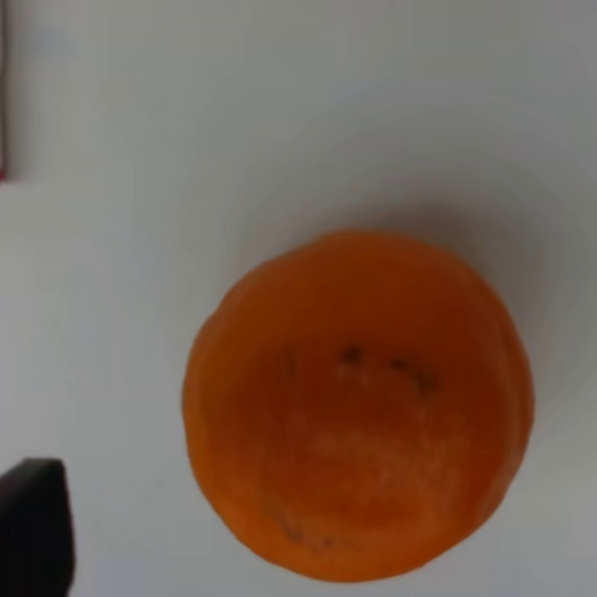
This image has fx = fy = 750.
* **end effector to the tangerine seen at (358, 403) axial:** 2.9 centimetres.
